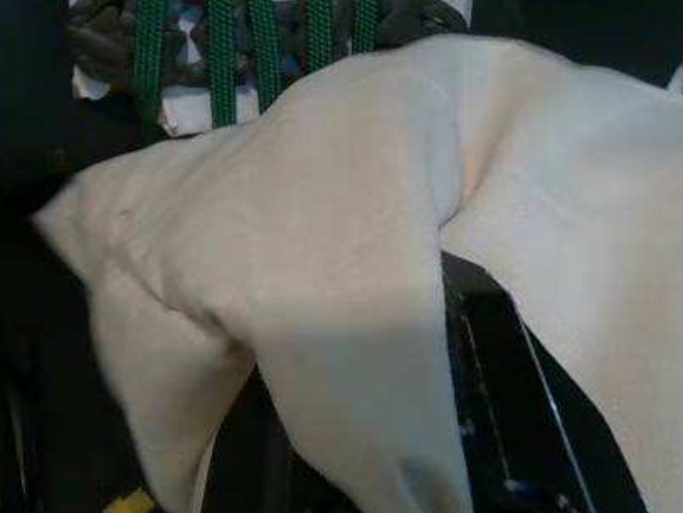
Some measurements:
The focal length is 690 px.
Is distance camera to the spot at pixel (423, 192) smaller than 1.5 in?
No
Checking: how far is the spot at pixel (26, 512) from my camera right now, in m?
The depth of the spot at pixel (26, 512) is 0.467 m.
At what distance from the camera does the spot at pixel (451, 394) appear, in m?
The camera sees the spot at pixel (451, 394) at a depth of 0.063 m.
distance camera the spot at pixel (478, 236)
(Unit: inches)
From where the picture was taken, the spot at pixel (478, 236) is about 4.4 in away.
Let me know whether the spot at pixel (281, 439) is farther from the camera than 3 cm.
Yes
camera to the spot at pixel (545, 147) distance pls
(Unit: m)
The depth of the spot at pixel (545, 147) is 0.127 m.
